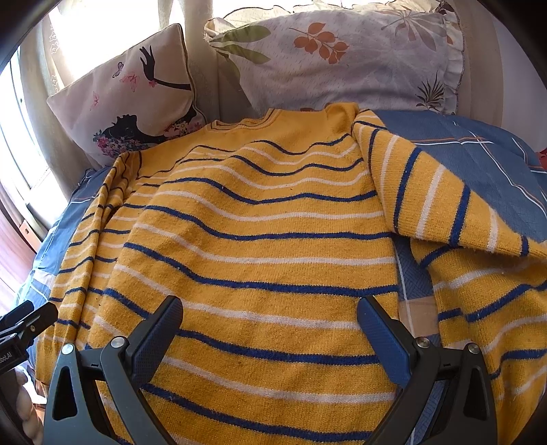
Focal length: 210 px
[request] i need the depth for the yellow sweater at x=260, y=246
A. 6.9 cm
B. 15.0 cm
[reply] B
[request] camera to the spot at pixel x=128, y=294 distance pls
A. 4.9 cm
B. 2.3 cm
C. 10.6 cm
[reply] C
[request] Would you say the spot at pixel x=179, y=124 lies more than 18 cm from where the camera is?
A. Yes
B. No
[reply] A
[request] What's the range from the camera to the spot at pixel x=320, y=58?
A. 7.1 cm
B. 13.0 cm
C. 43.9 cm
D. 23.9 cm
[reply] D
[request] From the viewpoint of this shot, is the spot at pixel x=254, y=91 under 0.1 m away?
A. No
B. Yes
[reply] A
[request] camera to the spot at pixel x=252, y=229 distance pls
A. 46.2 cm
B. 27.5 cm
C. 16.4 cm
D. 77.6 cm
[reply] C
